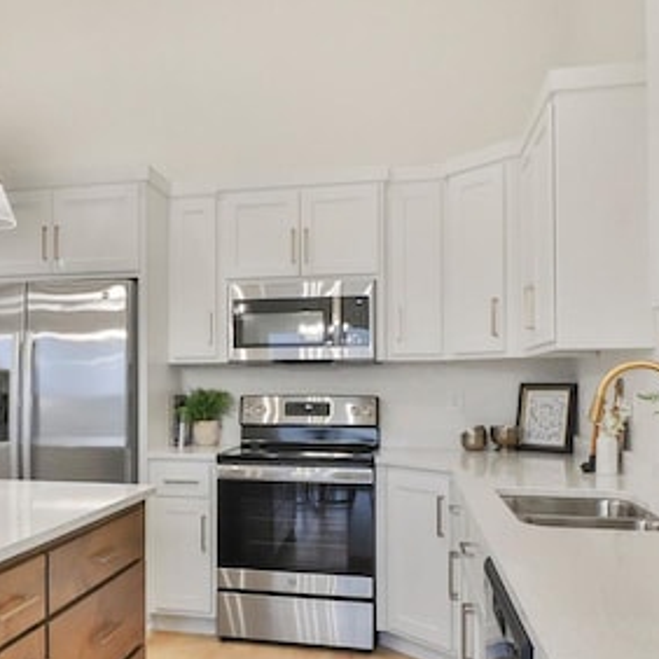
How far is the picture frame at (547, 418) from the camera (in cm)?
355.7
